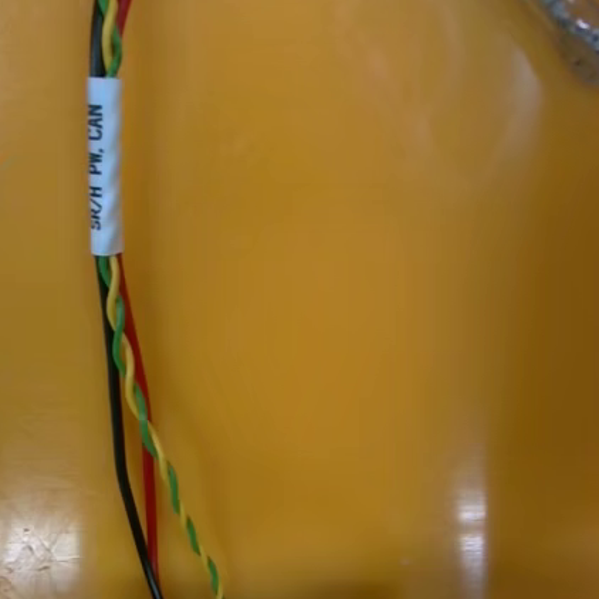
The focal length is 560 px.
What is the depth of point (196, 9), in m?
0.077
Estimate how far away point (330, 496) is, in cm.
10.2
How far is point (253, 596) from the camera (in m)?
0.110
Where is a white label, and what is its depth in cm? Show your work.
Position in the image: (104, 168)
Opposite edges: (104, 77), (105, 254)
Size in pixels = sqrt((105 - 104)^2 + (254 - 77)^2) = 177 px
Real size: about 2.4 cm
Distance = focal length * real size / size in pixels = 560 * 2.4 / 177 = 7.6 cm
